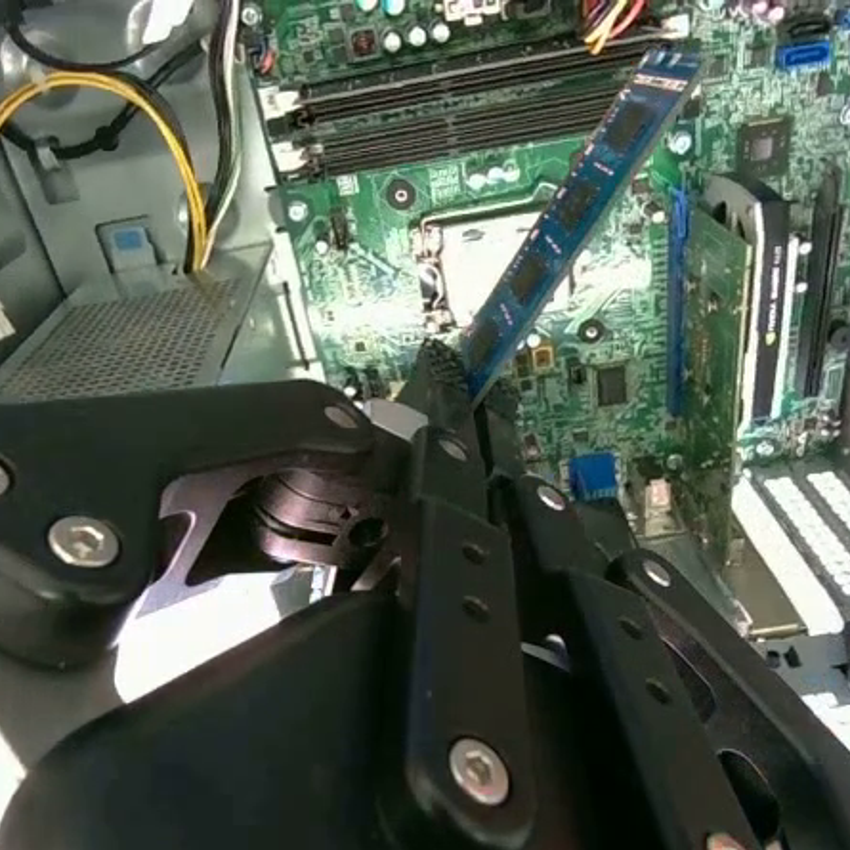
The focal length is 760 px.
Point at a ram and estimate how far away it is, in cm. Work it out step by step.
Position in the image: (581, 203)
Edge pixels: (468, 372), (683, 49)
Size in pixels = √((683 - 468)² + (372 - 49)²) = 388 px
Real size ≈ 7.3 cm
Depth = focal length × real size / size in pixels = 760 × 7.3 / 388 = 14.3 cm
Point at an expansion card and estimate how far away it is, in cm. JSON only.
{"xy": [747, 289], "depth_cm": 25.9}
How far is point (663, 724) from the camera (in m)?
0.08
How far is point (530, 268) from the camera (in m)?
0.16
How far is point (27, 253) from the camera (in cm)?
31.6
